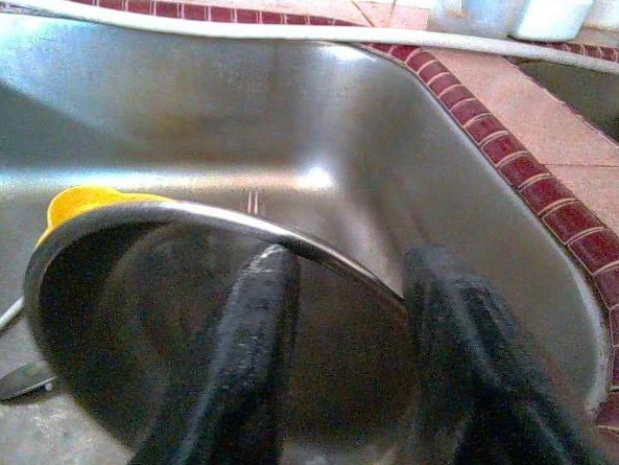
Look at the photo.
the spot at (499, 200)/the spot at (6, 13) farther from lens = spot at (6, 13)
deeper object, the spot at (499, 101) vs the spot at (127, 285) = spot at (499, 101)
foreground pick, the spot at (359, 150) vs the spot at (97, 464) = spot at (97, 464)
spatial distance the spot at (127, 285) to the spot at (351, 165) (centimetres) = 23.8
